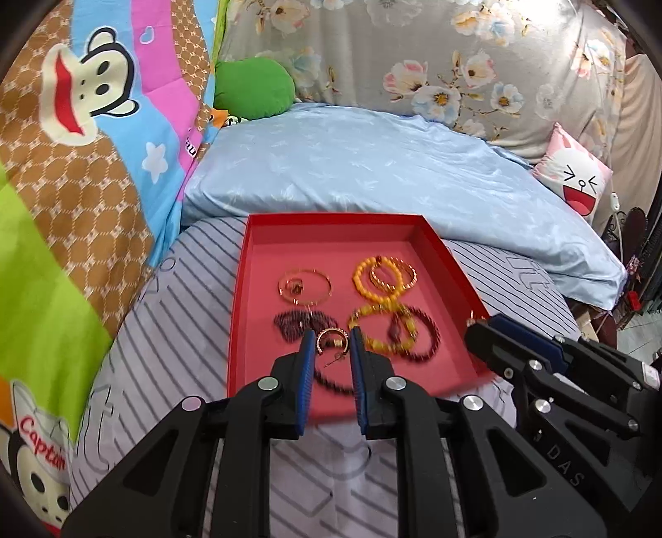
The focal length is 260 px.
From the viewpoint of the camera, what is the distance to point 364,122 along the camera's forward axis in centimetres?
81.4

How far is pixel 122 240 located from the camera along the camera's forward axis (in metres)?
0.222

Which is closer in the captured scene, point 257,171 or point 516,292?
point 516,292

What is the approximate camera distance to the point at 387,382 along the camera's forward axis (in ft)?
0.250

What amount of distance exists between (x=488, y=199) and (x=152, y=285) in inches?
25.19

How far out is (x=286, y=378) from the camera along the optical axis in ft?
0.268

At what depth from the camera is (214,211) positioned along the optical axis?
1.244ft

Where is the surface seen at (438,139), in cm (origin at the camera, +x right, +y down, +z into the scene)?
(40.6, -48.9, 81.3)

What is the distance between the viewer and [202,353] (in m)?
0.214

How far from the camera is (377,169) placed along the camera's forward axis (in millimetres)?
487

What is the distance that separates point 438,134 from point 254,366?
3.359 feet

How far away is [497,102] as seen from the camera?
764 millimetres

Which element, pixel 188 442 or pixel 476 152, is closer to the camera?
pixel 188 442

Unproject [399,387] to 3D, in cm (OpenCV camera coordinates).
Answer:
(2.2, 3.8, 7.3)

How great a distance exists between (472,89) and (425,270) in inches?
39.55

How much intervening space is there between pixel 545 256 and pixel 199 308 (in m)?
0.620

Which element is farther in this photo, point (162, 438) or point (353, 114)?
point (353, 114)
